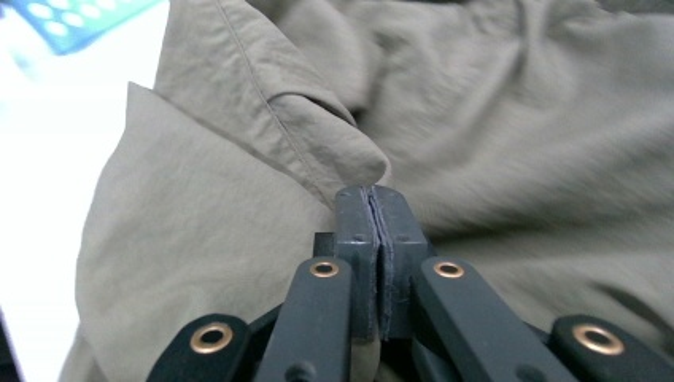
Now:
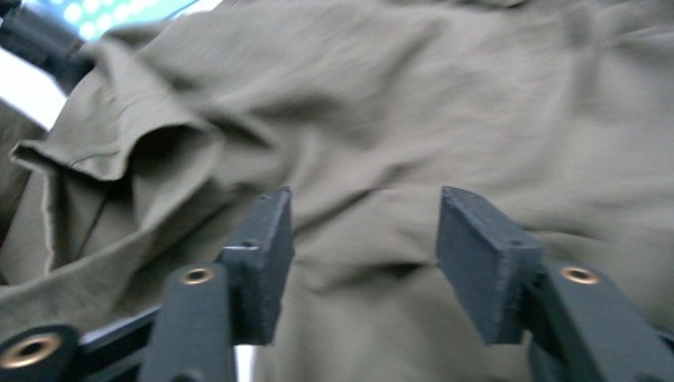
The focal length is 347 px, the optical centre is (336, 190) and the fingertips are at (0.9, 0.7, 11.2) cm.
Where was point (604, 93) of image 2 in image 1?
[529, 81]
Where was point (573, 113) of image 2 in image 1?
[499, 99]
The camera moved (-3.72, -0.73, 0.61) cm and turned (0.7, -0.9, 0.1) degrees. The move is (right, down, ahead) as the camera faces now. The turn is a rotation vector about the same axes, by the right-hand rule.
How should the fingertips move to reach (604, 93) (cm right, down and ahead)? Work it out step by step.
In image 1: (529, 81)
Lens distortion: small
Corrected for the turn = (529, 81) rotated by (-0.7, 0.9, -0.1) degrees = (535, 84)
Shift in x = 535 − 604 = -69 px
Pixels from centre = 535 − 336 = 199 px
Depth = (focal length × move right − pixels from centre × move ahead) ÷ shift = (347 × (-3.72) − 199 × 0.61) ÷ (-69) = (-1290.84 − 121.39) ÷ (-69) = -1412.23 ÷ (-69) = 20.5 cm
Right of the camera ≈ 16.1 cm
Down from the camera ≈ -5.8 cm
Offset = (right, down, depth) − fingertips = (16.1, -5.8, 20.5) − (0.9, 0.7, 11.2) = (15.2, -6.5, 9.3) cm
Between the fingers? no
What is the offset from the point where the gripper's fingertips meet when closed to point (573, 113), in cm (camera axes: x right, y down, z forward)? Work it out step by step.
In image 1: (499, 99)
Lens distortion: small
Corrected for the turn = (499, 99) rotated by (-0.7, 0.9, -0.1) degrees = (505, 103)
Shift in x = 505 − 573 = -68 px
Pixels from centre = 505 − 336 = 169 px
Depth = (focal length × move right − pixels from centre × move ahead) ÷ shift = (347 × (-3.72) − 169 × 0.61) ÷ (-68) = (-1290.84 − 103.09) ÷ (-68) = -1393.93 ÷ (-68) = 20.5 cm
Right of the camera ≈ 14.2 cm
Down from the camera ≈ -4.6 cm
Offset = (right, down, depth) − fingertips = (14.2, -4.6, 20.5) − (0.9, 0.7, 11.2) = (13.3, -5.3, 9.3) cm
Between the fingers? no
